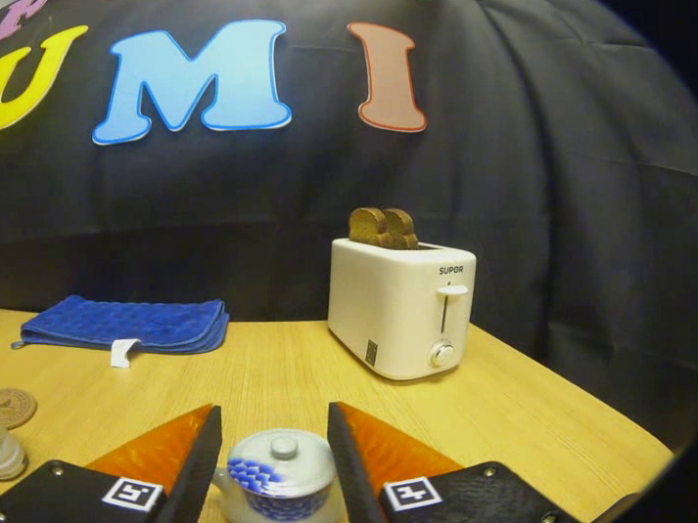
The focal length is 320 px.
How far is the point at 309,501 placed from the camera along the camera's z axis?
10.5 cm

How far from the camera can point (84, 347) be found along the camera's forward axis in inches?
12.24

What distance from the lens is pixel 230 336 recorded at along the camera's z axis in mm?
444

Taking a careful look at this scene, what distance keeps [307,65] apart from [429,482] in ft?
2.157

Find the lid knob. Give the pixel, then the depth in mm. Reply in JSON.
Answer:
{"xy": [283, 447], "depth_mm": 124}

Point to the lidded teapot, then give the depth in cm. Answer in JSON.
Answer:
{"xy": [277, 500], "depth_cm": 9.8}

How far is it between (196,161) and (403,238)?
0.357 m

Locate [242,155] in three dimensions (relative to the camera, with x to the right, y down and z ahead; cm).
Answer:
(-16.9, -20.5, 47.3)

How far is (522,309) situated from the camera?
21.17 inches

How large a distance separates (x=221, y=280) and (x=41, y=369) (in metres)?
0.343

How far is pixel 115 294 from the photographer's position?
445mm

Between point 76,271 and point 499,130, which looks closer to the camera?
point 76,271

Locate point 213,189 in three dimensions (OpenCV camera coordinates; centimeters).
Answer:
(-21.7, -14.0, 46.8)

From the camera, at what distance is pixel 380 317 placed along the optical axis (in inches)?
13.49

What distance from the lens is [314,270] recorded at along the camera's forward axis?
547 mm

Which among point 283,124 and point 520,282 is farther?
point 520,282

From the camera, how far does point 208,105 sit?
438 millimetres

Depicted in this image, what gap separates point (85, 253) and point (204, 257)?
0.234 m

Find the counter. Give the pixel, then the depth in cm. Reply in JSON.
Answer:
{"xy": [267, 374], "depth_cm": 33.5}

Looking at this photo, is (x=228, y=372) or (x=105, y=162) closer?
(x=228, y=372)
